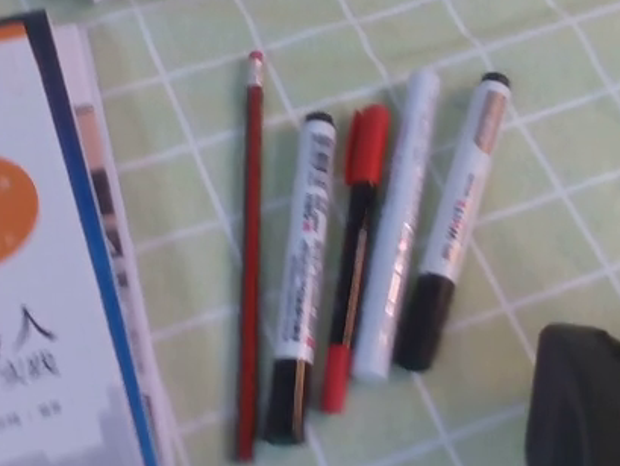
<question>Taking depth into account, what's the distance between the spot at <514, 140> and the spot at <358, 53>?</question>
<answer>Roughly 0.082 metres</answer>
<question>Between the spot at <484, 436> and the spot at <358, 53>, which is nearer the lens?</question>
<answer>The spot at <484, 436></answer>
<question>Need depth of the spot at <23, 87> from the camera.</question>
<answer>Roughly 0.367 metres</answer>
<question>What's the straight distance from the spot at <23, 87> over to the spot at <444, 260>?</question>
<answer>Roughly 0.186 metres</answer>
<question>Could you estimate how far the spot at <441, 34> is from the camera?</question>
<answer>Roughly 0.439 metres</answer>
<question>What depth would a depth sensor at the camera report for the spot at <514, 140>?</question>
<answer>Roughly 0.418 metres</answer>
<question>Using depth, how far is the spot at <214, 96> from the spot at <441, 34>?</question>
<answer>Roughly 0.113 metres</answer>
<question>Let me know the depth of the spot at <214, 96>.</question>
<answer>Roughly 0.416 metres</answer>
